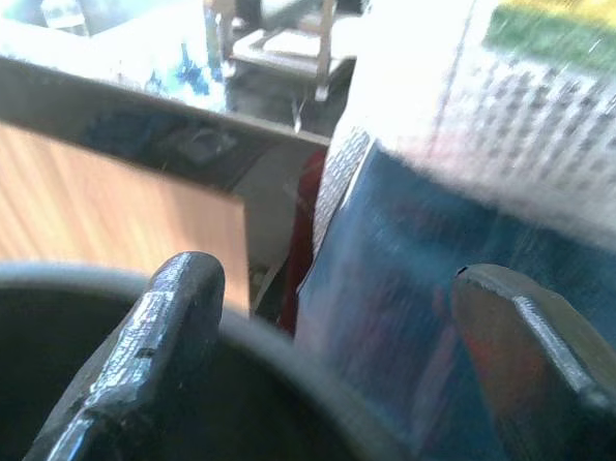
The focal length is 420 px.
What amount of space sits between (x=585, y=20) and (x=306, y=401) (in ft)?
0.459

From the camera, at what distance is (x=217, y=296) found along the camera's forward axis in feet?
0.313

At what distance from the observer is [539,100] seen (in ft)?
0.500

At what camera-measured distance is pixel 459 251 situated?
228 mm

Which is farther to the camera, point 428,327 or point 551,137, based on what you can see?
point 428,327

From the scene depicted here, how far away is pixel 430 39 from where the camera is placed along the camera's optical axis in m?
0.161

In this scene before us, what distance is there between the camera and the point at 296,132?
359mm

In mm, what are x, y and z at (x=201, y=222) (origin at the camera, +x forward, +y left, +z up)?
(507, 128, 9)

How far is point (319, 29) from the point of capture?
37.2 centimetres

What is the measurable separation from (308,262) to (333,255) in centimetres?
11.2

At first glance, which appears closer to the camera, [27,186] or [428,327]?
[428,327]

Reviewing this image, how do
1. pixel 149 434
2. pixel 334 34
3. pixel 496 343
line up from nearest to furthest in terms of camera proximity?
pixel 149 434 → pixel 496 343 → pixel 334 34

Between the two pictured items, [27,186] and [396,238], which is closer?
[396,238]

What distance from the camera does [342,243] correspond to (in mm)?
326

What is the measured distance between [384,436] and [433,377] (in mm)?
200

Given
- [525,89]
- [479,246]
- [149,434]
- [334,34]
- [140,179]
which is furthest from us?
[140,179]

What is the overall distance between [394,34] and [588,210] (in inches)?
4.18

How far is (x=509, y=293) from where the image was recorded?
0.263ft

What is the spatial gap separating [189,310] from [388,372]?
26.7 centimetres

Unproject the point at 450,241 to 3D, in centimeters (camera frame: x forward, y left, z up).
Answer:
(22.7, -7.6, -0.6)

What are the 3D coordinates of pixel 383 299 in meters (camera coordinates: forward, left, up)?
(0.287, -0.051, -0.047)

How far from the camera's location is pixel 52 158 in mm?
574

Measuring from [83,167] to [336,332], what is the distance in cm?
41.6
